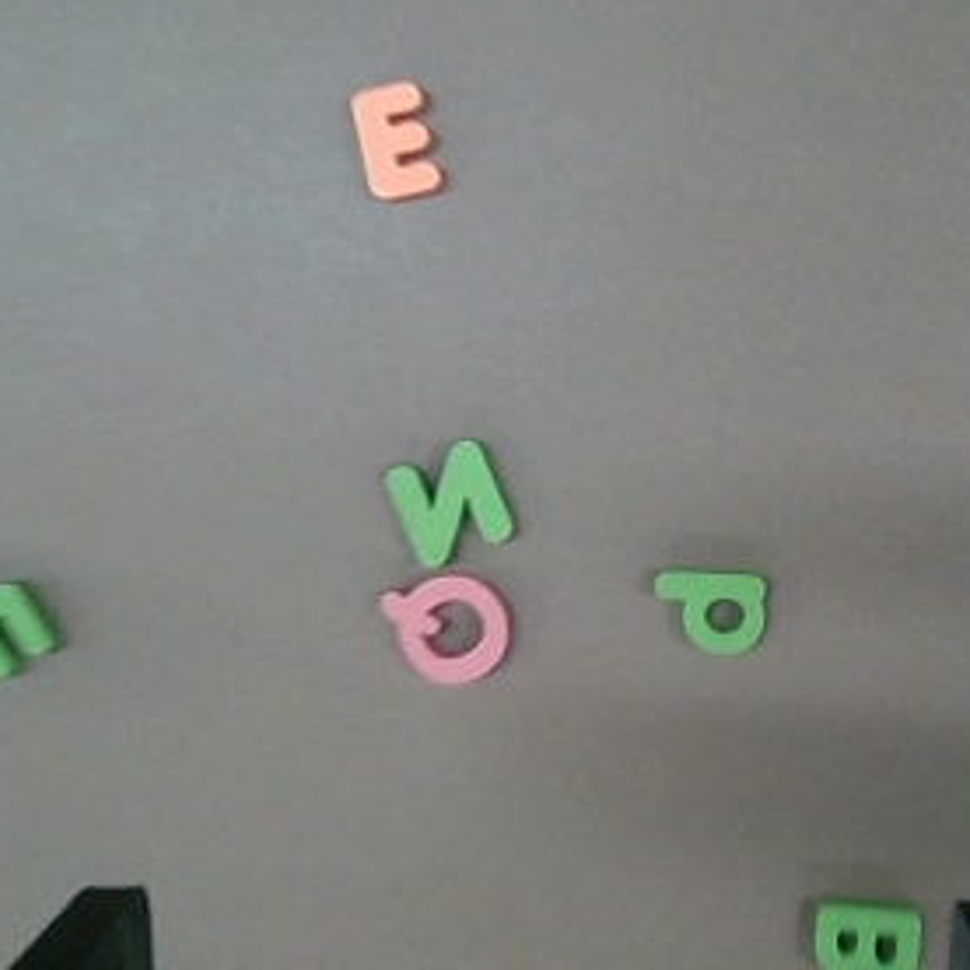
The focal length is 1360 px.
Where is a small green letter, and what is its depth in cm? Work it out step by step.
Pixel: (863, 943)
Edges: (814, 945), (919, 945)
Apparent span = 919 - 814 = 105 px
True span: about 3.2 cm
Distance from the camera = focal length * true span / apparent span = 1360 * 3.2 / 105 = 41.4 cm
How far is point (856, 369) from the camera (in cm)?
40.4
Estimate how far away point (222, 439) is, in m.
0.41
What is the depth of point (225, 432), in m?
0.41
